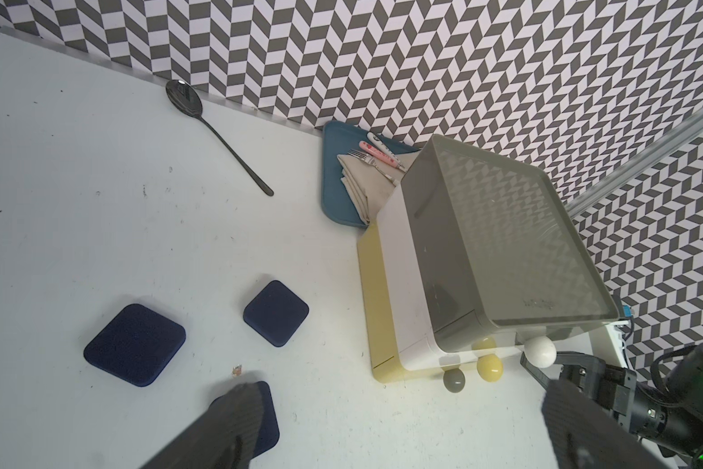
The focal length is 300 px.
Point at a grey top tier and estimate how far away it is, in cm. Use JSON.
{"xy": [510, 275], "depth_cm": 28.6}
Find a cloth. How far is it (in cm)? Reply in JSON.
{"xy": [369, 187], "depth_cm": 50.8}
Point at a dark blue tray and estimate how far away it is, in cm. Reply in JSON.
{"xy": [342, 136], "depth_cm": 56.7}
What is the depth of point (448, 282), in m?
0.275
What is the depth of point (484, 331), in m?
0.243
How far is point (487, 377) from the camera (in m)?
0.347
